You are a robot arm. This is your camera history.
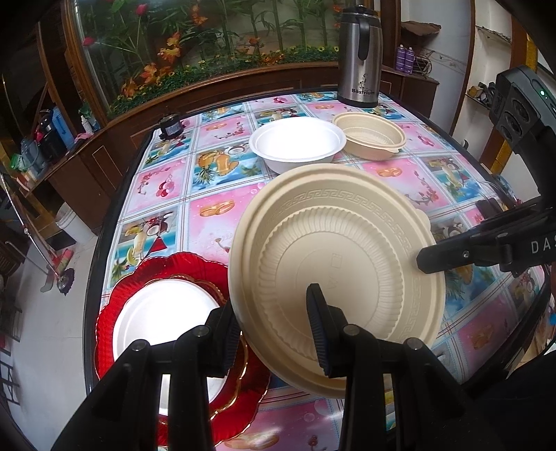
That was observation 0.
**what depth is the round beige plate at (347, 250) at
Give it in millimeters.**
159

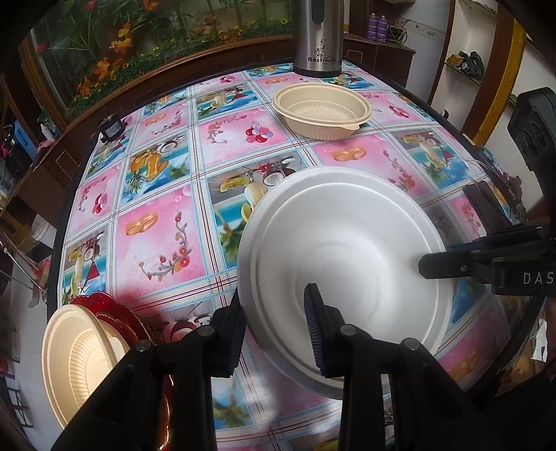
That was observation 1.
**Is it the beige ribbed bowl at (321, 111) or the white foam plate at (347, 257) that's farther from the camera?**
beige ribbed bowl

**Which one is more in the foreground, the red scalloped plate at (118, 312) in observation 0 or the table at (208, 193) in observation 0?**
red scalloped plate

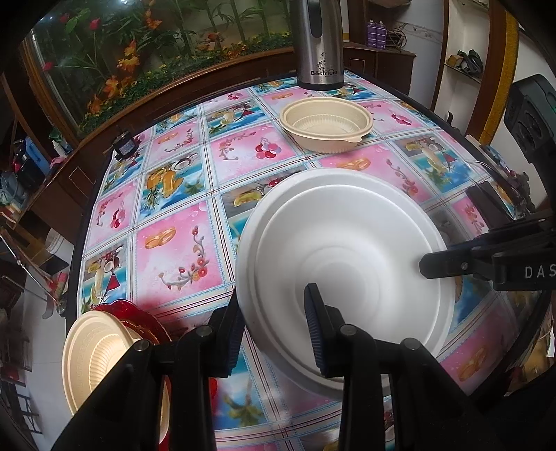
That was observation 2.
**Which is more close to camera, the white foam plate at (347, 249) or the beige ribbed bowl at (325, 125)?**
white foam plate

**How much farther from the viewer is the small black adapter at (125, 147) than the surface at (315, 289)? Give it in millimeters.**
284

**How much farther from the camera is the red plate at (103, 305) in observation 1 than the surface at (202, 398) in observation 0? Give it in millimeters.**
101

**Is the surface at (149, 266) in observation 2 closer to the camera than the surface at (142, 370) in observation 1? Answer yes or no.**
No.

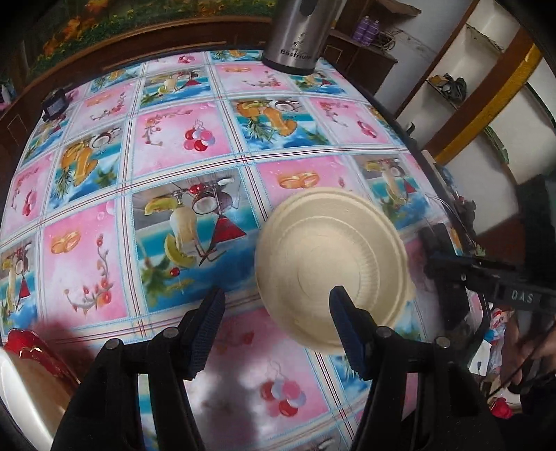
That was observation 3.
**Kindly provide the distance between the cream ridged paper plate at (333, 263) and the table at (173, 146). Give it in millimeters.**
230

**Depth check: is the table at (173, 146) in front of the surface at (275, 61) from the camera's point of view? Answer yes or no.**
Yes.

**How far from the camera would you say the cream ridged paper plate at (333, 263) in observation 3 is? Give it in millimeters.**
202

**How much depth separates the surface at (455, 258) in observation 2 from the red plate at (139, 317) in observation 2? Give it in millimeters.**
65

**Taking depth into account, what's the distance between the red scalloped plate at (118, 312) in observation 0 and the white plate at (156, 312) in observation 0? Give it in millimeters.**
65

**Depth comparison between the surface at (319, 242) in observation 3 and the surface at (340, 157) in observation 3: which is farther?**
surface at (340, 157) in observation 3

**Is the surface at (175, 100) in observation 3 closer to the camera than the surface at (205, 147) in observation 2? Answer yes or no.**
Yes.

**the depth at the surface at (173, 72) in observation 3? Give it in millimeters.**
295

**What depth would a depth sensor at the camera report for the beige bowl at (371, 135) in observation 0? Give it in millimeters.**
382

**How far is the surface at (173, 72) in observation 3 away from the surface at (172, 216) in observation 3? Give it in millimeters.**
336

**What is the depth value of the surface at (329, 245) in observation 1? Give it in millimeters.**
171

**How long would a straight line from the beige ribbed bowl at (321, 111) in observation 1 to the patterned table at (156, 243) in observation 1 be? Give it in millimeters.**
321

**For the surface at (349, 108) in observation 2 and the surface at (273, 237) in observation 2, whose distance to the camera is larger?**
surface at (349, 108) in observation 2

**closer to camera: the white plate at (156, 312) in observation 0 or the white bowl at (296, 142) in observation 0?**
white plate

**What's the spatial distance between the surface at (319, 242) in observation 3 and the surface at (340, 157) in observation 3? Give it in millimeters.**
146

